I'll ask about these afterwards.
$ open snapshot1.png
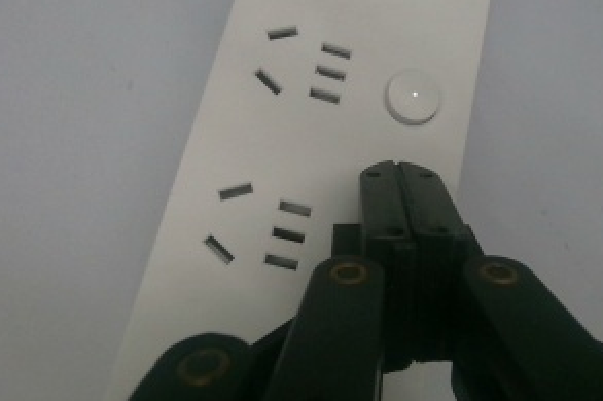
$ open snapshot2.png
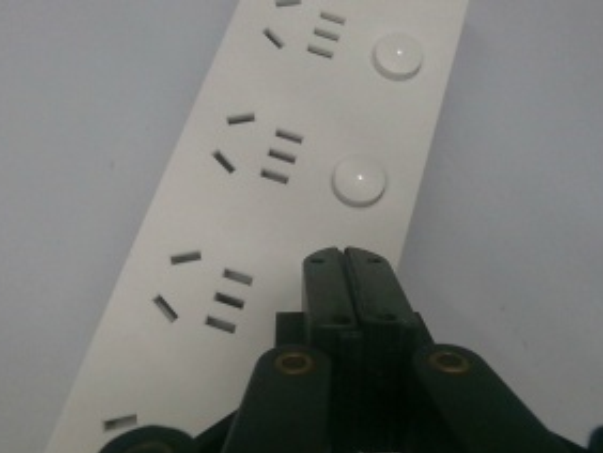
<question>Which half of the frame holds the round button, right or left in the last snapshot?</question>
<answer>right</answer>
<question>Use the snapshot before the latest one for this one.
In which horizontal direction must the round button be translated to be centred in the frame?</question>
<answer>left</answer>
